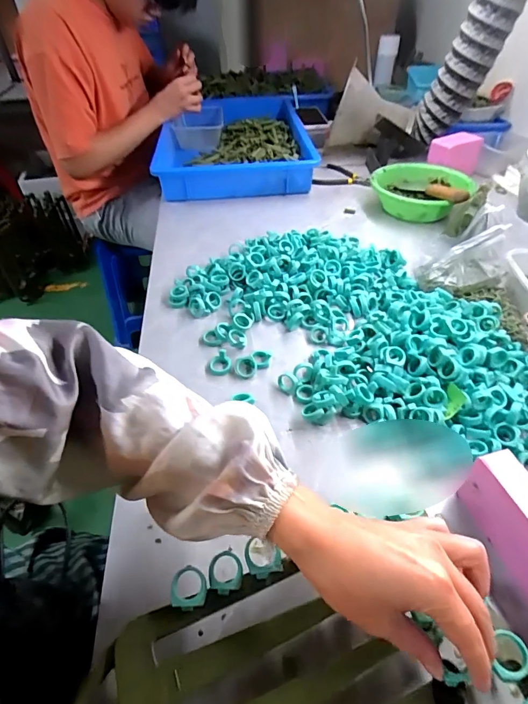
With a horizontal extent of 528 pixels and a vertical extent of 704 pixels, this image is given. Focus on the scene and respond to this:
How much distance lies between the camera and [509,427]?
430mm

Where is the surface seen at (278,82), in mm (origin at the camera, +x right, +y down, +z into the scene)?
(48, -912, 1337)

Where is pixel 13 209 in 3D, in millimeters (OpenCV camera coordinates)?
(-1289, -735, 2035)

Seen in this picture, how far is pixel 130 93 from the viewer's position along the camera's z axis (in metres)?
1.226

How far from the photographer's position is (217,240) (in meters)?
0.797

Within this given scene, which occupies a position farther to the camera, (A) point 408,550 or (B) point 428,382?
(B) point 428,382

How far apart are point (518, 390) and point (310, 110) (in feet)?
3.595

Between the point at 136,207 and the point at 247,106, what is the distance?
506 millimetres

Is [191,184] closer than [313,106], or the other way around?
[191,184]

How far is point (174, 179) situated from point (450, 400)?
0.748 m

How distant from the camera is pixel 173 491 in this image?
29.6 cm

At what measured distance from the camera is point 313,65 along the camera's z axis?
4.449ft

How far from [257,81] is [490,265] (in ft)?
3.875

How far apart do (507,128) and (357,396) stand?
100.3cm

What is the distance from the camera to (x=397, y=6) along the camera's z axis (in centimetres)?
110.1

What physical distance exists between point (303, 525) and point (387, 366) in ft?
0.901

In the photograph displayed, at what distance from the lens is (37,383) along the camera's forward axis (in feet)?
0.844

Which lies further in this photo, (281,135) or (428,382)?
(281,135)

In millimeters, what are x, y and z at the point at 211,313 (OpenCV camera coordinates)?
(-82, -60, 619)

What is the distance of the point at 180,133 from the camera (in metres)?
1.174

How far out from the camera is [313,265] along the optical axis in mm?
640

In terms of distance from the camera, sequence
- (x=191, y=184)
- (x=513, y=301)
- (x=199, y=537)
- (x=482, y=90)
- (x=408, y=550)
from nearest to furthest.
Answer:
(x=408, y=550)
(x=199, y=537)
(x=513, y=301)
(x=191, y=184)
(x=482, y=90)

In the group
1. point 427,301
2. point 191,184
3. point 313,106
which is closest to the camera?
point 427,301
